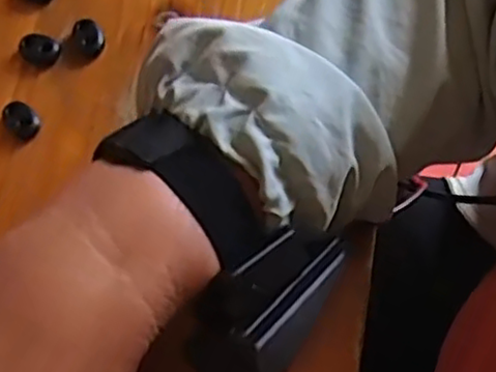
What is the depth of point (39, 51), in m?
0.361
